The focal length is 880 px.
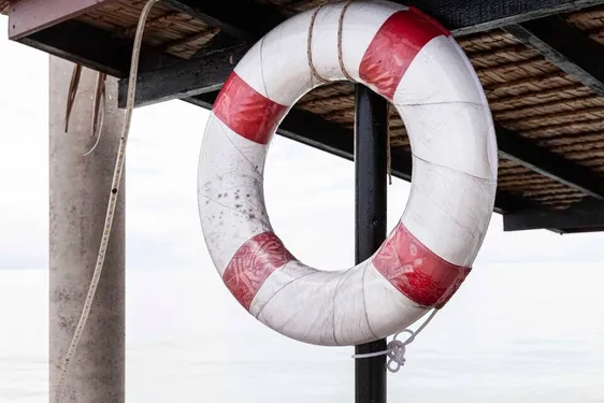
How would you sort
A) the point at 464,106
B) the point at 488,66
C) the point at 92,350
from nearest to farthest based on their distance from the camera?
the point at 464,106
the point at 488,66
the point at 92,350

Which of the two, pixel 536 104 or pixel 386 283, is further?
pixel 536 104

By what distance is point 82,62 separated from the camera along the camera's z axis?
367cm

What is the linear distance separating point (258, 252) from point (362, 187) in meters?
0.39

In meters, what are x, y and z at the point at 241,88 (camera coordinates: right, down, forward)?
(-0.20, -0.38, 2.93)

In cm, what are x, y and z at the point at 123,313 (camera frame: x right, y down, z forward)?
(-99, 62, 489)

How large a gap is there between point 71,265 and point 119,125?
82cm

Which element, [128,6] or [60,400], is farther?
[60,400]

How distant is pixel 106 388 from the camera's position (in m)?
4.73

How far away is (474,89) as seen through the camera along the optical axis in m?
2.53

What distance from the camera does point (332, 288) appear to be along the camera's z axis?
8.63 feet

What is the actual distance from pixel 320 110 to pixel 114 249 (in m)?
1.42

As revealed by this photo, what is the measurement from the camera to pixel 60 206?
4793 millimetres

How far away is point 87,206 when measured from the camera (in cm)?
475

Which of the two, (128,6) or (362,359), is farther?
(128,6)

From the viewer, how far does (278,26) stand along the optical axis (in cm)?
291

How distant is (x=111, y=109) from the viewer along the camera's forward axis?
189 inches

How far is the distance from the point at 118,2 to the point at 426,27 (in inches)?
50.5

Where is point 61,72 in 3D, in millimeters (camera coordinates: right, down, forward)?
(-1333, -716, 4882)

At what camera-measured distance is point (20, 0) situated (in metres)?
3.28

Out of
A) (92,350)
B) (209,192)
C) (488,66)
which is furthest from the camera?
(92,350)

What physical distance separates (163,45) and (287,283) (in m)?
1.49

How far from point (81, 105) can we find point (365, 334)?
2.80 meters
